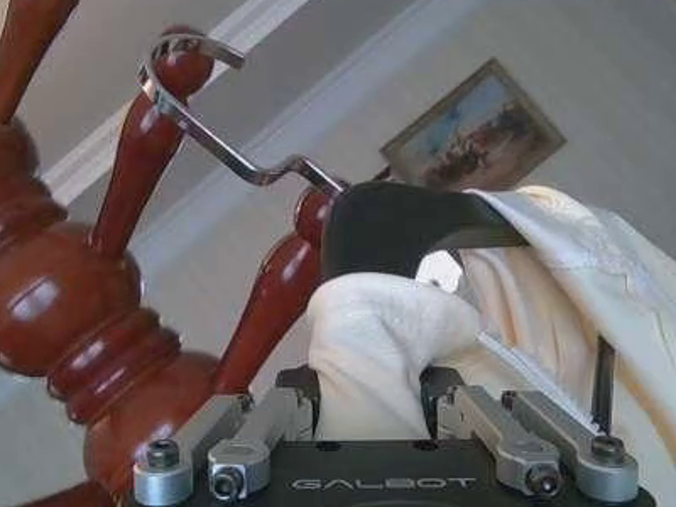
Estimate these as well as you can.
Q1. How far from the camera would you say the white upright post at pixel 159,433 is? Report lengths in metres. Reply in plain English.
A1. No white upright post in view, so I can't say.

